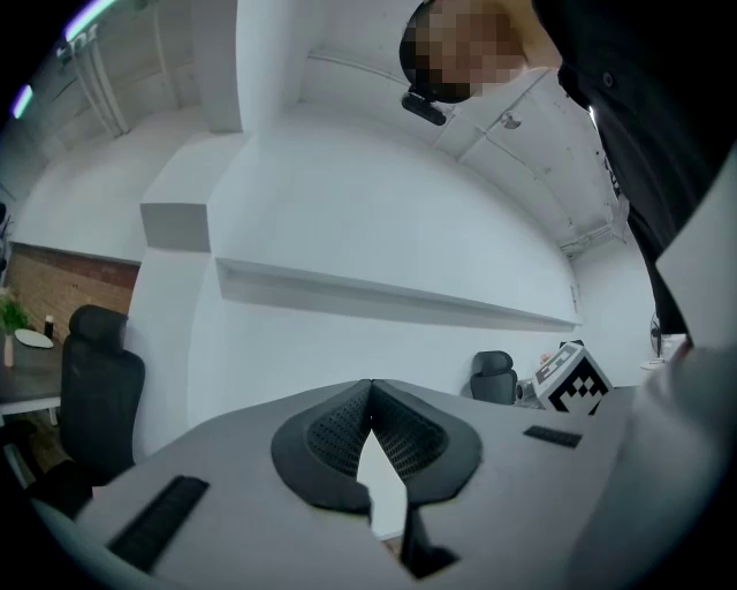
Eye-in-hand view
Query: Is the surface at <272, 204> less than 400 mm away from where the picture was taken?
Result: no
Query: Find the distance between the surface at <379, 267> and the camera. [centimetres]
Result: 79.7
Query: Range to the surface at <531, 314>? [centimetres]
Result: 121.5
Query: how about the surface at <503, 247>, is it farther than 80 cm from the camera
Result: yes
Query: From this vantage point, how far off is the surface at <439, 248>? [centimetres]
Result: 96.2
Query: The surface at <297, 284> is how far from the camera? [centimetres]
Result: 80.2
